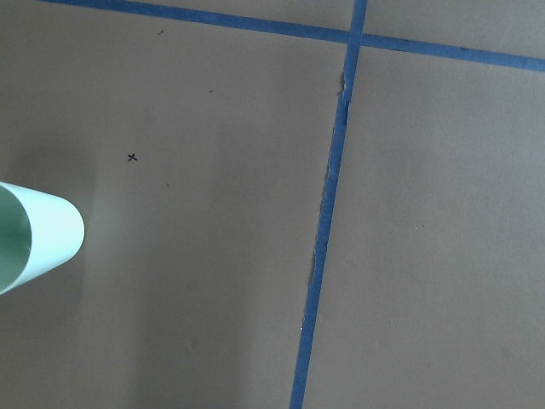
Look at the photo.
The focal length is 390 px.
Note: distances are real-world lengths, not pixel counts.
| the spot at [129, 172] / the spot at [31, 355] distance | 17.4cm |
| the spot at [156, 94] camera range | 32.6cm |
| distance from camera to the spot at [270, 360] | 32.2cm |
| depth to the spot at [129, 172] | 32.6cm |
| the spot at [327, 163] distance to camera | 32.2cm |
